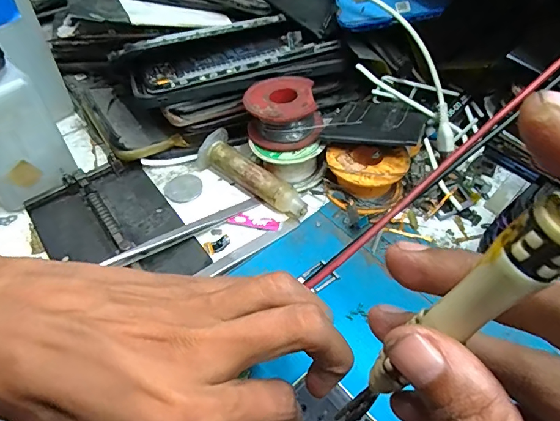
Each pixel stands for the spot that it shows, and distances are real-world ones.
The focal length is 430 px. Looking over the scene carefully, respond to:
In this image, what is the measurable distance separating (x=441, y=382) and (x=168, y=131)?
10.32 inches

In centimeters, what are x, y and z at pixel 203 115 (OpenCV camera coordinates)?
(-5.4, -6.7, 30.0)

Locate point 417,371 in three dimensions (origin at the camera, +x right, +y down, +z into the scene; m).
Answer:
(0.032, 0.038, 0.100)

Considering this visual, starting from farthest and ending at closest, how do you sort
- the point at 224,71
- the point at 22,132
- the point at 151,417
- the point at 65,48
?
the point at 65,48 > the point at 224,71 > the point at 22,132 > the point at 151,417

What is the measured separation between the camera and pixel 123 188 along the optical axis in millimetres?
301

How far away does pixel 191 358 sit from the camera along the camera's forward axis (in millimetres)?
147

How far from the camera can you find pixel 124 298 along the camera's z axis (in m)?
0.16

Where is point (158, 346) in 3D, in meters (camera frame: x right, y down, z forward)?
(-0.043, 0.047, 0.149)

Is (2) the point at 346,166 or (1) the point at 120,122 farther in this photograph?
(1) the point at 120,122

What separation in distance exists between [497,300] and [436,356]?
0.02m

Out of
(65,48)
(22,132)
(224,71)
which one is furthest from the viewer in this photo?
(65,48)

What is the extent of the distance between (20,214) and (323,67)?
0.23 meters

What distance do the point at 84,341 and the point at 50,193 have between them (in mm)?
177

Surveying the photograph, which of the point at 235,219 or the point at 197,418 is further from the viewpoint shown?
the point at 235,219

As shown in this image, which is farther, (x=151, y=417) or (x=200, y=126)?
(x=200, y=126)

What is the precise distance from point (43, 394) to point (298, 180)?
0.20m

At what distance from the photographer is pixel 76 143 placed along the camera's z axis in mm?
334

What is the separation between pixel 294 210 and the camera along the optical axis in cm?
27.7

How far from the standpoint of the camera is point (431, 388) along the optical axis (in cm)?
9.9

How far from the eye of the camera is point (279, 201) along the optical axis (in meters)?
0.28

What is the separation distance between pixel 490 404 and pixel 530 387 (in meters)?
0.03

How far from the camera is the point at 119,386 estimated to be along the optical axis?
140mm

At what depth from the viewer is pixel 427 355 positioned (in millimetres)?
98
